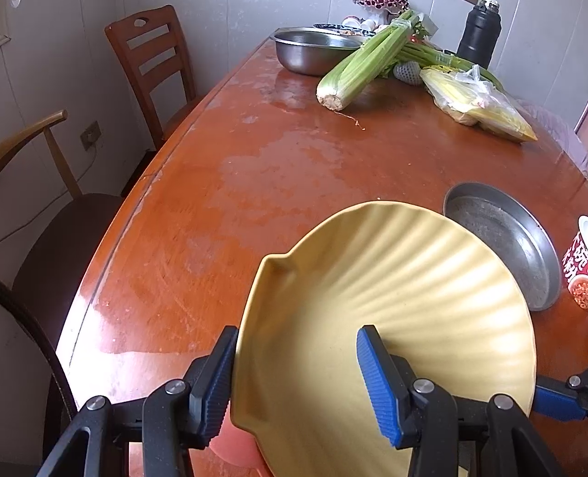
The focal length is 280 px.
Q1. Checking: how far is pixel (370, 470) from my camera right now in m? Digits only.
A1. 0.086

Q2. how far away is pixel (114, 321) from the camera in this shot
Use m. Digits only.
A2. 0.149

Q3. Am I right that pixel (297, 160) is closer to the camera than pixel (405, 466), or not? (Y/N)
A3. N.

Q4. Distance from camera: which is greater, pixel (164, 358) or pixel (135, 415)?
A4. pixel (164, 358)

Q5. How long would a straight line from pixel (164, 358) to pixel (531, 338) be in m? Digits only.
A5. 0.197

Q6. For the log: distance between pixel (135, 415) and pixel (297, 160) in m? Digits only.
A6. 0.239

